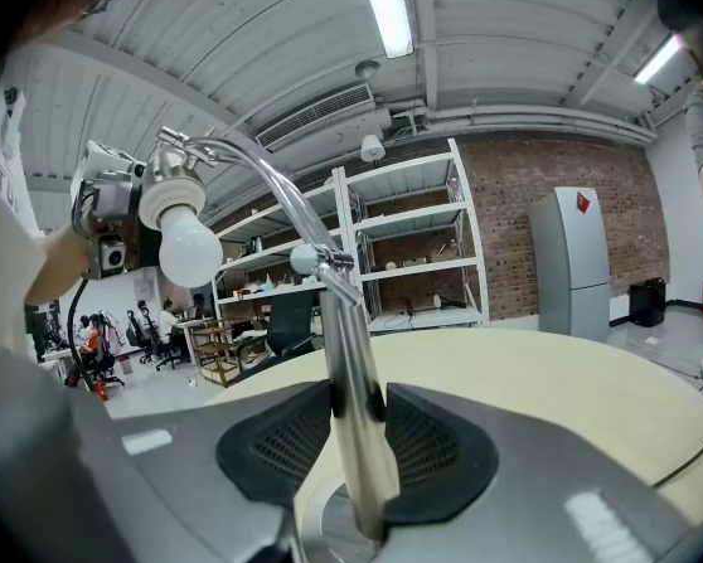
<question>Along the viewing direction, how far away is the lamp stem @ column 358, row 415? A rough figure will do. Tell me briefly.</question>
<answer>Estimated at 0.1 meters.</answer>
<question>Tell me how far into the scene the spot at column 384, row 203 sits, measured from the camera. A rough figure will do. Tell me briefly.</question>
<answer>It's roughly 2.0 meters from the lens.</answer>
<question>ok so the spot at column 452, row 146 and the spot at column 321, row 146, which one is further away from the camera in this shot
Tell me briefly.</question>
<answer>That would be the spot at column 321, row 146.</answer>
<question>Work out how far the spot at column 337, row 223 is from the camera's viewpoint. A rough figure will do. Tell me briefly.</question>
<answer>Looks like 2.2 meters.</answer>
<question>So is the spot at column 468, row 364 further from the camera than 0.85 meters, would you say? (Y/N)</question>
<answer>N</answer>
